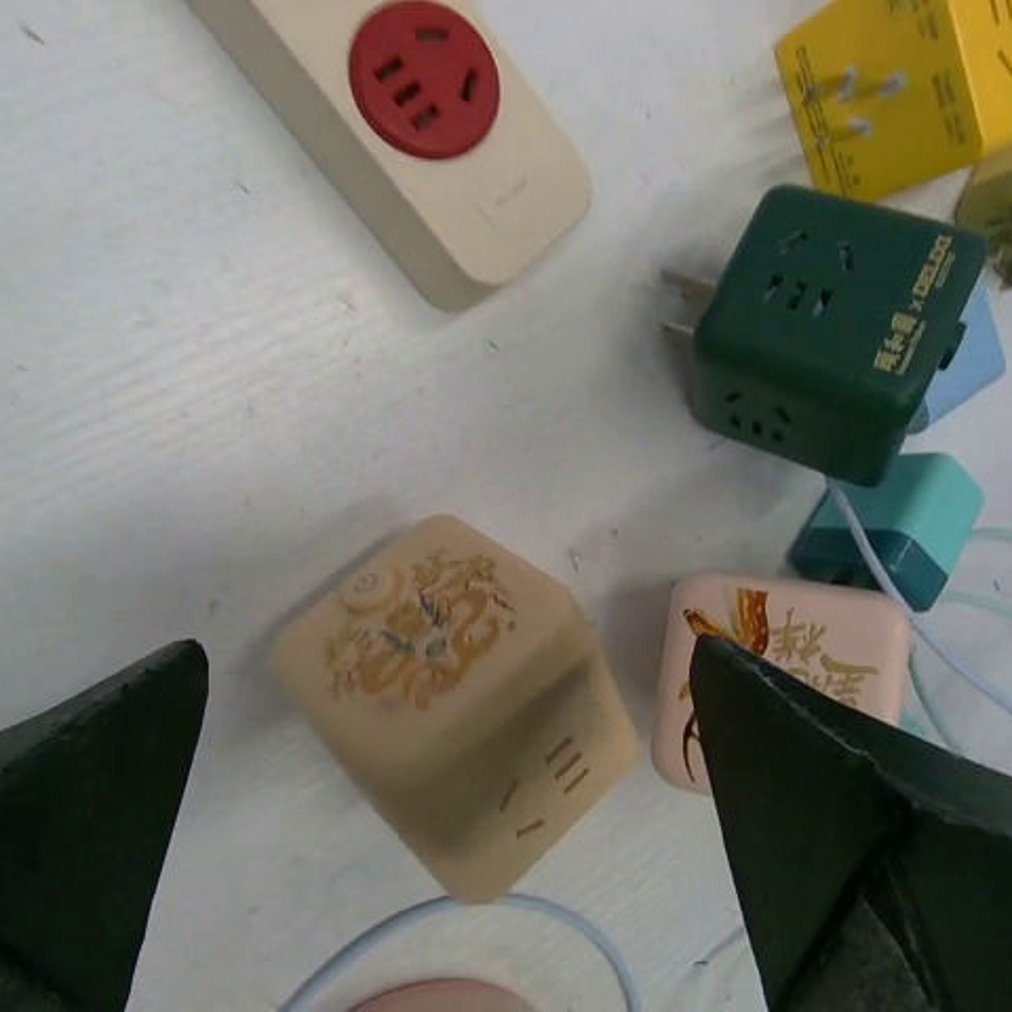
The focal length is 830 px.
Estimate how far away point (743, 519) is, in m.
0.265
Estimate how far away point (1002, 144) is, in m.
0.226
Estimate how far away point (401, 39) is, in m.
0.185
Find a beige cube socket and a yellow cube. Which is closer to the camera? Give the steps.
Beige cube socket: pixel (448, 673), depth ≈ 15.9 cm
Yellow cube: pixel (907, 89), depth ≈ 23.1 cm
Compare the depths: 15.9 < 23.1
Answer: beige cube socket
